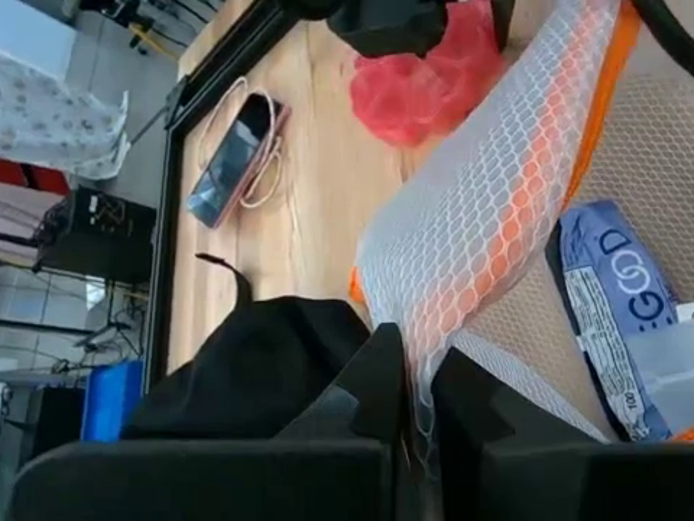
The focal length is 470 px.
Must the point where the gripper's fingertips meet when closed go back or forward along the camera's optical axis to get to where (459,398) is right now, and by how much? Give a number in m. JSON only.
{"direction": "back", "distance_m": 0.040}

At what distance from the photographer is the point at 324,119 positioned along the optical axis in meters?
0.439

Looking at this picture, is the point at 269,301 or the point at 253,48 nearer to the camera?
the point at 269,301

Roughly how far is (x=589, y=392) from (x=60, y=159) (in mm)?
4017

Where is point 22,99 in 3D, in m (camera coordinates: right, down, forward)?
(-2.265, -1.126, 3.327)

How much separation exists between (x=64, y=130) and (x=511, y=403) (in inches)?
163.49

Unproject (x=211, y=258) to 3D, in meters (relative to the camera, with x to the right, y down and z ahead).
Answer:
(-0.132, -0.002, 0.462)

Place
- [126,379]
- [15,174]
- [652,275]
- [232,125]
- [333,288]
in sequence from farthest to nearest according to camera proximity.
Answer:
1. [15,174]
2. [126,379]
3. [232,125]
4. [333,288]
5. [652,275]

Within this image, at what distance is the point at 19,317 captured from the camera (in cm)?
293.8

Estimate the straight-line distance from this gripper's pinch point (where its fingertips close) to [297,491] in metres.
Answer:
0.076

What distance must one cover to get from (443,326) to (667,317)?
16.1 cm

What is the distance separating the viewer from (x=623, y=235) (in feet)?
0.710

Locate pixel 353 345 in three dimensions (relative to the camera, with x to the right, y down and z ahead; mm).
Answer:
(4, 50, 278)

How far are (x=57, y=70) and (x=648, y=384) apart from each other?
442.5cm

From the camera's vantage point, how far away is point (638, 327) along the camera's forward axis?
0.203 meters

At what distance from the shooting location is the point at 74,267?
8.210ft

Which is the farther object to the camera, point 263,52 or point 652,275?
point 263,52

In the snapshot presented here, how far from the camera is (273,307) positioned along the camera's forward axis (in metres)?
0.313

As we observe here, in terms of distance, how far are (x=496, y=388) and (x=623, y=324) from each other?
17.2 centimetres

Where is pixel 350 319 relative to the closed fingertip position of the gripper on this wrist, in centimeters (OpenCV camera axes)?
(-1.2, 1.6, 18.0)

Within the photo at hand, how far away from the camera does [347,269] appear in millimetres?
366

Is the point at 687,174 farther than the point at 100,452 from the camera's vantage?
Yes

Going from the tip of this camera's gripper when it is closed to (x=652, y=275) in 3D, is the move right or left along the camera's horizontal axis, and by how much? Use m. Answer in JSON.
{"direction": "right", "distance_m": 0.124}

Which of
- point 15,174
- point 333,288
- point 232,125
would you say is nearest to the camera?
point 333,288

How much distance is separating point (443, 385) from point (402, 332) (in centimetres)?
2.3

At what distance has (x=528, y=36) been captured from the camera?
0.966 feet

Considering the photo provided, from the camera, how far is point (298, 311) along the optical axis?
1.008ft
